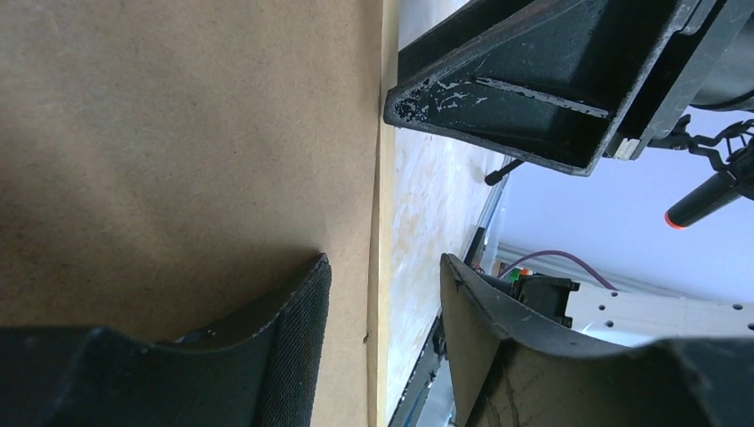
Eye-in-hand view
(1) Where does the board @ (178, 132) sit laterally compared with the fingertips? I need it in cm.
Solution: left 4.4
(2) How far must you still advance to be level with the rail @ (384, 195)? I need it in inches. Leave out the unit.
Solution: 1.9
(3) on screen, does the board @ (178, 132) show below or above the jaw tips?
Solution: above
